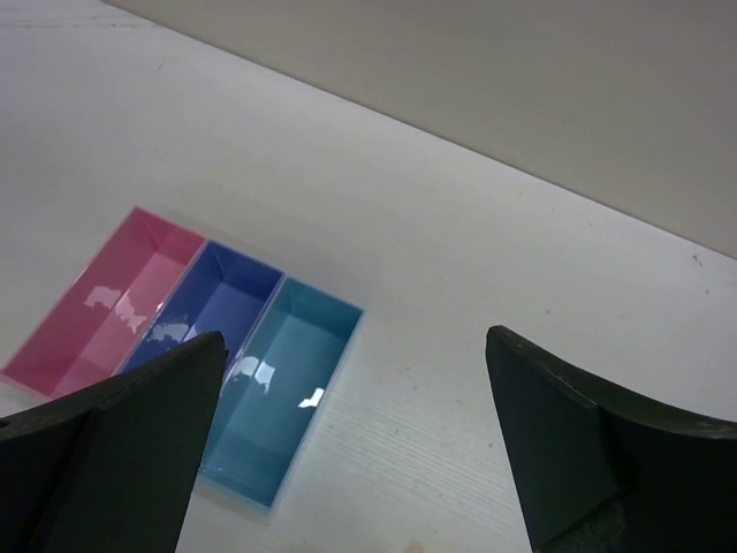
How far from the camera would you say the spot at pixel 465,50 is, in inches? 17.8 in.
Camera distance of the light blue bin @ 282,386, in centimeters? 40.8 cm.
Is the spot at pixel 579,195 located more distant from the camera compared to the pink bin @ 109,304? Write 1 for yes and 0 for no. 1
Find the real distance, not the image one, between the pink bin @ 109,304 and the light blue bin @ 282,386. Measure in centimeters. 17.6 cm.
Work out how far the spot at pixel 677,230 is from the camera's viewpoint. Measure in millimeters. 535 mm.
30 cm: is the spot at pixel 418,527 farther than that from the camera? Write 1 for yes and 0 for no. 1
